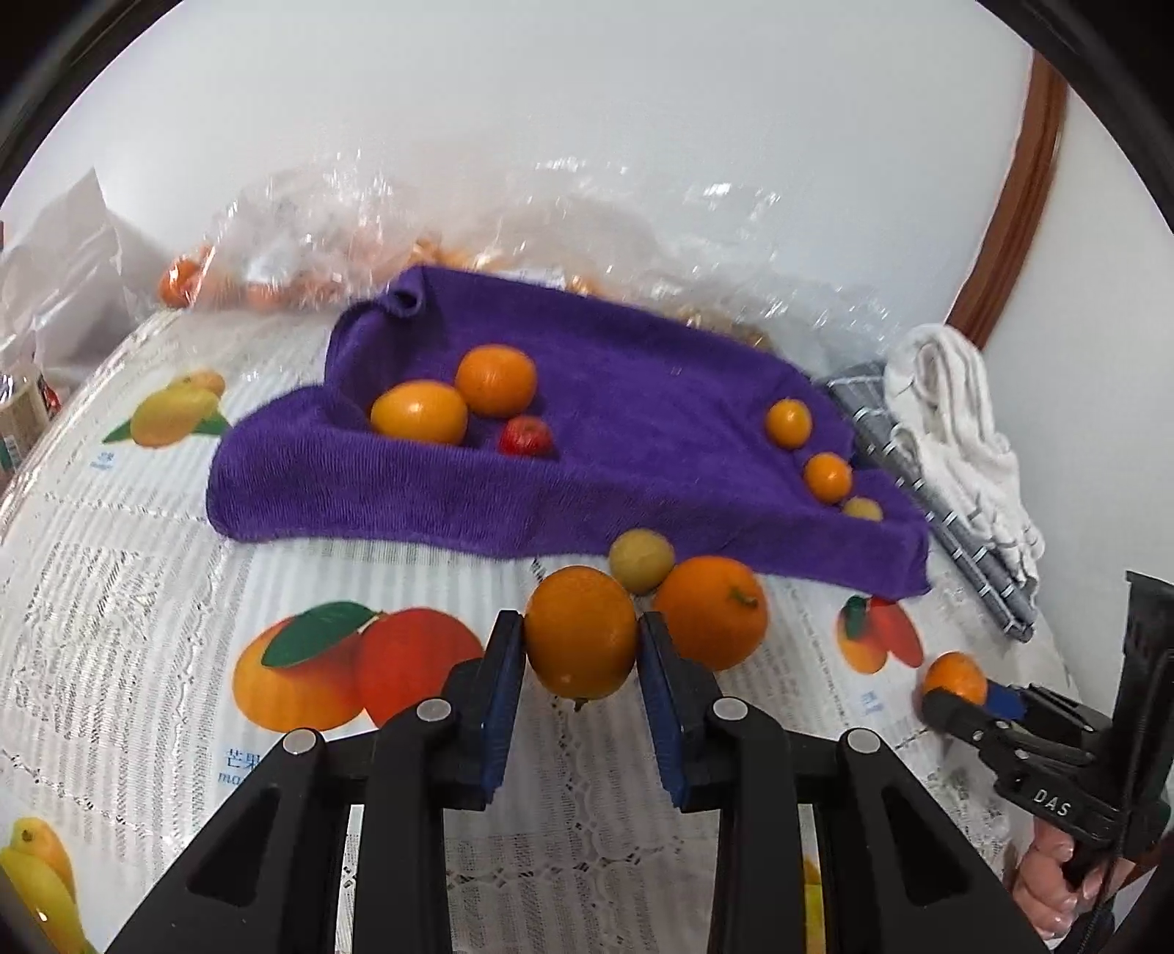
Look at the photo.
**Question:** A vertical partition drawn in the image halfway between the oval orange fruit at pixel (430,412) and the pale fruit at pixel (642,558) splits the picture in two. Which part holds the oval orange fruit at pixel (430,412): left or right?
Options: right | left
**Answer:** left

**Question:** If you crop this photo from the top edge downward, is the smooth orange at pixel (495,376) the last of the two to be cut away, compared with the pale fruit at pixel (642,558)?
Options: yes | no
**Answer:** no

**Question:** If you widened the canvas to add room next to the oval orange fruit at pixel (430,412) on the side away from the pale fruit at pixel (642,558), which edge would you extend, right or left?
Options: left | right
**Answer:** left

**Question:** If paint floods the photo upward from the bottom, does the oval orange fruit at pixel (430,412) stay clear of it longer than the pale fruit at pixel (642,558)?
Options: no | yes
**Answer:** yes

